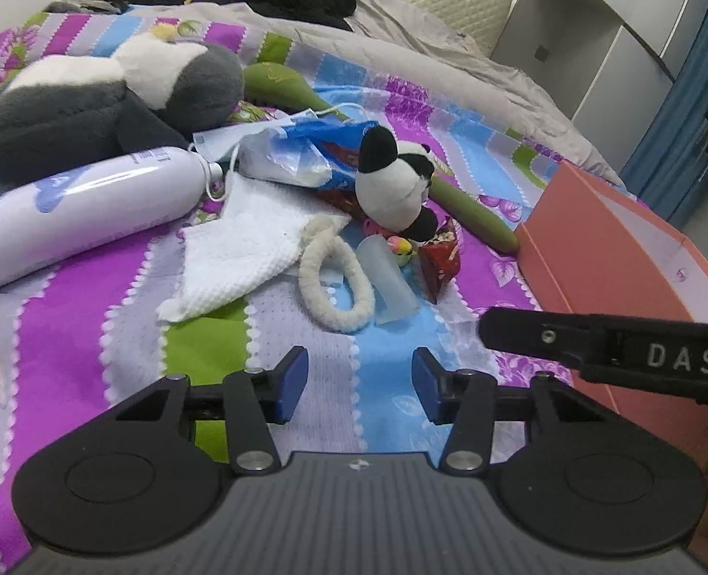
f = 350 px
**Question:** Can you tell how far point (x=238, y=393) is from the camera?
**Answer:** 8.8cm

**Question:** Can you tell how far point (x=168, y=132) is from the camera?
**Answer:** 25.9cm

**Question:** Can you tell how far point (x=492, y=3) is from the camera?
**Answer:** 136.2cm

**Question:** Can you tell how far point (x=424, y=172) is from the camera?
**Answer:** 28.0cm

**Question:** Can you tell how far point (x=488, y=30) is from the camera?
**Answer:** 148.7cm

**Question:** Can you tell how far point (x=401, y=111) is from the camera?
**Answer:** 51.3cm

